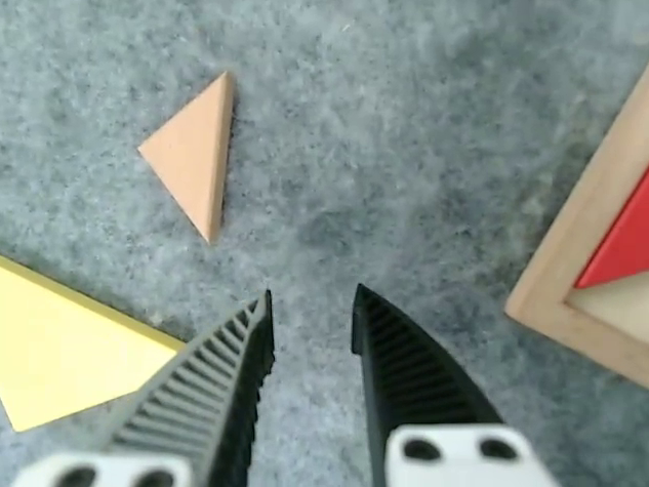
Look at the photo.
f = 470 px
Please report the distance between the lens and the tan triangle at (196, 151). Roughly is fine.

~0.15 m

Judging from the image, how far is the yellow triangle at (68, 351) from the tan triangle at (196, 151)? Roughly is fine.

~0.08 m

As seen in the photo, which lies farther from the camera: the point at (154, 438) or the yellow triangle at (68, 351)?

the yellow triangle at (68, 351)

Relative to the camera, is the point at (598, 200) farther off than the point at (329, 394)?

no

Is the point at (481, 262) less than 0.2 m away from where the picture was taken?

yes

Give me the depth of the point at (45, 339). Roughly is fine.

~0.16 m

How much distance separates the camera from the point at (484, 335)? Roughly is fine.

~0.15 m

Tell me how far into the scene the point at (637, 394) sits, measured from the camera. Roughly is fine.

~0.14 m

